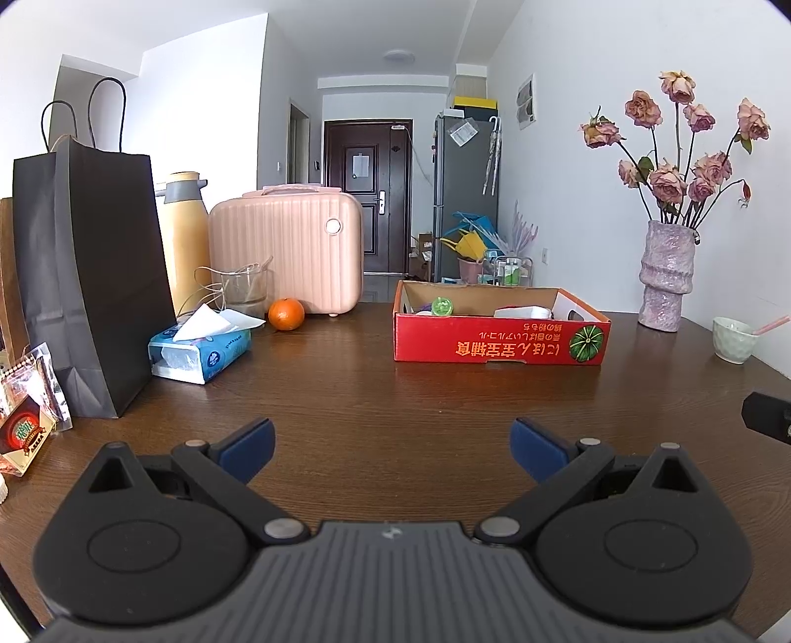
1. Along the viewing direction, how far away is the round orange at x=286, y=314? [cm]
Roughly 62.2 centimetres.
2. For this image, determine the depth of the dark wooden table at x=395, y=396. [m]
Roughly 0.435 metres.
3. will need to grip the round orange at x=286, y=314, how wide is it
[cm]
Roughly 6.6 centimetres.
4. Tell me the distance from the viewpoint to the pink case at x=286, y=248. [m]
Roughly 0.658 metres.
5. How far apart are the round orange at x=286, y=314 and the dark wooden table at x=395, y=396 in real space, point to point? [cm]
Roughly 28.4 centimetres.
